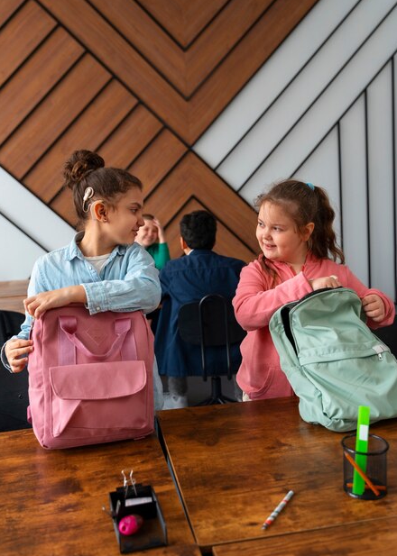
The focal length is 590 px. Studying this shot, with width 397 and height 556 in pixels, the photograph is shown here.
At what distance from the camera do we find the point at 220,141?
188 inches

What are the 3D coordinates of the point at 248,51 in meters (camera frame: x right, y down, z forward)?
(0.40, -1.82, 4.73)

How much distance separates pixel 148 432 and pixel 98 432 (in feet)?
0.41

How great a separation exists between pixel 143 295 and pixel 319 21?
4.06m

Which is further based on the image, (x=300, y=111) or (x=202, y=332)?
(x=300, y=111)

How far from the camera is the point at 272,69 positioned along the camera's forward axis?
4.76 meters

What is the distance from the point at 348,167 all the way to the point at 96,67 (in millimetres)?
2216

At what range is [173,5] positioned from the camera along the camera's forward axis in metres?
4.63

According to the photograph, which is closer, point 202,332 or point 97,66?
point 202,332

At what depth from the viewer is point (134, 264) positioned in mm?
1585

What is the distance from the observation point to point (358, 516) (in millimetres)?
1016

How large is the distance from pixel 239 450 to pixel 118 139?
3760 mm

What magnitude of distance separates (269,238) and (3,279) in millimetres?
3368

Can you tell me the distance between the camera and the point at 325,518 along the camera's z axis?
1015 mm

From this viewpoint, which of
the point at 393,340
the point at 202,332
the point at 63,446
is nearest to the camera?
the point at 63,446

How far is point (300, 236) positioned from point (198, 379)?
2726mm

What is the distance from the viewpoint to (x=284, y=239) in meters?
1.78

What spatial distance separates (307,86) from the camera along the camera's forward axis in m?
4.81

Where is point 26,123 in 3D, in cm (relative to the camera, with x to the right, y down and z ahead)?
(-134, -120, 456)

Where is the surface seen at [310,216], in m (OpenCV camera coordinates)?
(0.35, -0.19, 1.84)

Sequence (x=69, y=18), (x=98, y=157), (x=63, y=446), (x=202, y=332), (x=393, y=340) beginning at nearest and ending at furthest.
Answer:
(x=63, y=446) < (x=98, y=157) < (x=393, y=340) < (x=202, y=332) < (x=69, y=18)

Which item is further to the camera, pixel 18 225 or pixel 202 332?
pixel 18 225

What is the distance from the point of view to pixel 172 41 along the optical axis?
466 centimetres
